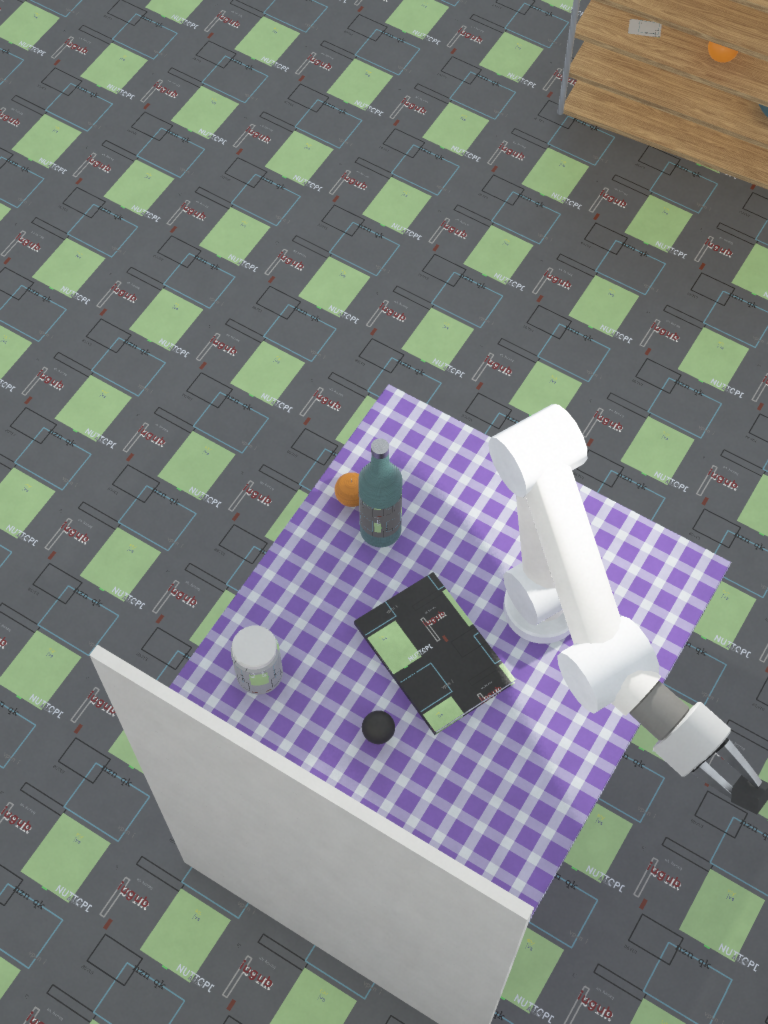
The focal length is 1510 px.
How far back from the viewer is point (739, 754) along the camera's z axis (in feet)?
7.25

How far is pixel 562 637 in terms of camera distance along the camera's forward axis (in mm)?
2650

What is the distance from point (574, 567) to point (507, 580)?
1.109 ft

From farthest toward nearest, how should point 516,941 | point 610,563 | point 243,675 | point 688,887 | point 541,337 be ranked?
1. point 541,337
2. point 688,887
3. point 610,563
4. point 243,675
5. point 516,941

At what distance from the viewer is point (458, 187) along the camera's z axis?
4.19 metres

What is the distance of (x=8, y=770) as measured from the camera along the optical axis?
3.42m

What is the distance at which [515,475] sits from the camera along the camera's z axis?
7.550 ft

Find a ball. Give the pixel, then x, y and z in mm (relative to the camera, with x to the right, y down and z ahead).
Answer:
(378, 727), at (-9, 361, 2529)

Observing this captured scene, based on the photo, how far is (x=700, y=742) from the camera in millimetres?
2202

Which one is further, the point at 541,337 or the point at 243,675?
the point at 541,337

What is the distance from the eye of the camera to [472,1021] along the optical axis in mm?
2926

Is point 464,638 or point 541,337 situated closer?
point 464,638

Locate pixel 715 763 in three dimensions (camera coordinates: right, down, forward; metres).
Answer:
(0.751, 0.570, 3.425)

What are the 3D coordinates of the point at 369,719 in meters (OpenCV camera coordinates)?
(-0.024, 0.349, 2.539)

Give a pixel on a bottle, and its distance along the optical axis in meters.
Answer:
(380, 498), 2.580 meters

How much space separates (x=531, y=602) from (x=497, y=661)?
0.492ft

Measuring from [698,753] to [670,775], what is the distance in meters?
1.23

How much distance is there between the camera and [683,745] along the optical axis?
222.7cm

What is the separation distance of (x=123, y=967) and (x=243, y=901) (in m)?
0.29
